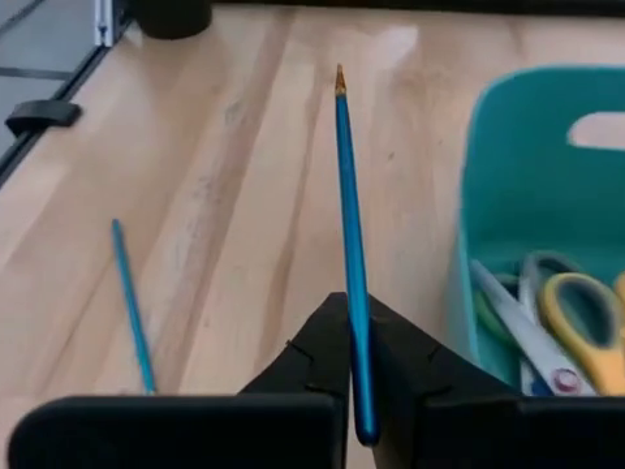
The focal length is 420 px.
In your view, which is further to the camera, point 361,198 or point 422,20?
point 422,20

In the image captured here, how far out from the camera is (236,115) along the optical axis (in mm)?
369

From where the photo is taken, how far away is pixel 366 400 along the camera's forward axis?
0.258 ft

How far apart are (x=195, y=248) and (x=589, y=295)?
237 mm

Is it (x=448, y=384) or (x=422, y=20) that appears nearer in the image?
(x=448, y=384)

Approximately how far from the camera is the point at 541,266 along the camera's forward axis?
25.4 cm

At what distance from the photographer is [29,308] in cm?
25.4

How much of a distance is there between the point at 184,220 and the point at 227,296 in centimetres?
7.1

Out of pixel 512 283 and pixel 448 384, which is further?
pixel 512 283

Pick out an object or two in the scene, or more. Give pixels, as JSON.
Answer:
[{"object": "thin blue paintbrush", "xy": [347, 223]}]

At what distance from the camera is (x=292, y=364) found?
0.067 m

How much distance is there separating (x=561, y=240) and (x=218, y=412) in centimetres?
27.6

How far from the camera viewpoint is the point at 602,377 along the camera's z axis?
0.660 feet

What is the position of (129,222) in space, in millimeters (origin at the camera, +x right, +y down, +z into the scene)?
(-129, -9, 295)

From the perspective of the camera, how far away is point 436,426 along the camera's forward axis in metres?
0.053

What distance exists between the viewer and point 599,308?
228 mm

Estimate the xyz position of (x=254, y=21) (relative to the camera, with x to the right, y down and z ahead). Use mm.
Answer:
(-66, -240, 473)

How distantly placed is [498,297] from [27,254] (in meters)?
0.299
